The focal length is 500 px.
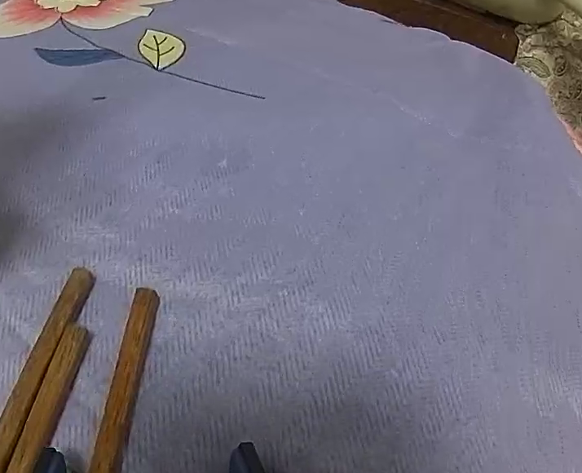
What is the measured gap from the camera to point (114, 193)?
0.184 meters

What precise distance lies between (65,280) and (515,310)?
0.160m

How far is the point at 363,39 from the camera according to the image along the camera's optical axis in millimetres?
341

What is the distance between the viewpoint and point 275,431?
0.127 meters

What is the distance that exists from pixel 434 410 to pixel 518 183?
0.467 feet

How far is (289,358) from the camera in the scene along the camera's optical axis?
144mm

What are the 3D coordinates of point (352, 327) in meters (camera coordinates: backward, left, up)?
(-0.156, -0.020, -0.028)

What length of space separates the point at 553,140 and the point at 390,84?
105 millimetres

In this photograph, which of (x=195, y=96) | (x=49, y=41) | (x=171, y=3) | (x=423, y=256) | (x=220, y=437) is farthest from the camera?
(x=171, y=3)

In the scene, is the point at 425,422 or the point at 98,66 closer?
the point at 425,422

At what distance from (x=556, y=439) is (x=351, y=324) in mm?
80

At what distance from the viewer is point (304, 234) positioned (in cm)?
18.3

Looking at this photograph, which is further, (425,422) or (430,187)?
(430,187)

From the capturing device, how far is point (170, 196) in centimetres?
18.8

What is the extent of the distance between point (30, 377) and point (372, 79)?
0.815 feet

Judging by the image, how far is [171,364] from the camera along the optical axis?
0.136 metres

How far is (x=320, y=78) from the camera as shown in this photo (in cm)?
28.1

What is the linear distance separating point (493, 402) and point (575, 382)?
0.135 feet

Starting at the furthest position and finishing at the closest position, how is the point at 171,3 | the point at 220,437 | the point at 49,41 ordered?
the point at 171,3 → the point at 49,41 → the point at 220,437

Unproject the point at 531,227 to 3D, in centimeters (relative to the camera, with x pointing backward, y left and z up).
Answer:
(-21.0, -11.0, 0.8)

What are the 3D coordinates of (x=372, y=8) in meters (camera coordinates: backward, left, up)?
(-0.522, -0.105, 0.256)

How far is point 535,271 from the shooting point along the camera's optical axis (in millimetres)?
190

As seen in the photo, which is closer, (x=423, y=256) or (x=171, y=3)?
(x=423, y=256)
